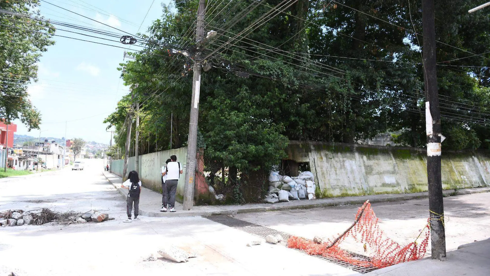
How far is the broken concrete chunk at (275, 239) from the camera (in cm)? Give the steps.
Edge pixels: (265, 239), (282, 239)
Physical size ≈ 37.3 cm
Apparent size = 282 − 265 = 17 px
Focal length ≈ 310 px
Distance = focal length × physical size ÷ apparent size = 310 × 37.3 ÷ 17 = 680.2 cm
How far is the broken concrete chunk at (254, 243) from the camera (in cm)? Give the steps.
Edge pixels: (246, 245), (261, 241)
Physical size ≈ 32.2 cm
Apparent size = √((261 − 246)² + (245 − 241)²) = 16 px
Distance = focal length × physical size ÷ apparent size = 310 × 32.2 ÷ 16 = 623.9 cm
